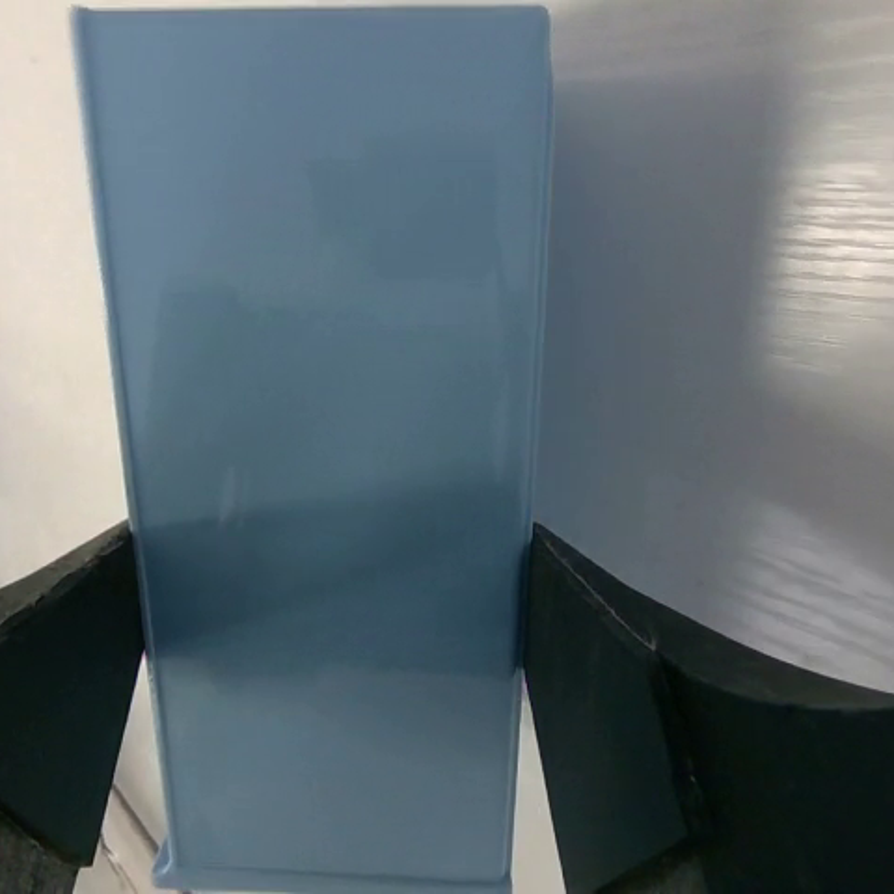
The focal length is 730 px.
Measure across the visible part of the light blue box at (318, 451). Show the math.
True size ≈ 6.9 cm
Opposite edges: (125, 454), (533, 449)
Apparent size = √((533 − 125)² + (454 − 449)²) = 408 px
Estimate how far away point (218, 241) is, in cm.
11.5
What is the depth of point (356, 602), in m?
0.131
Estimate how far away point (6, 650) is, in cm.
8.6
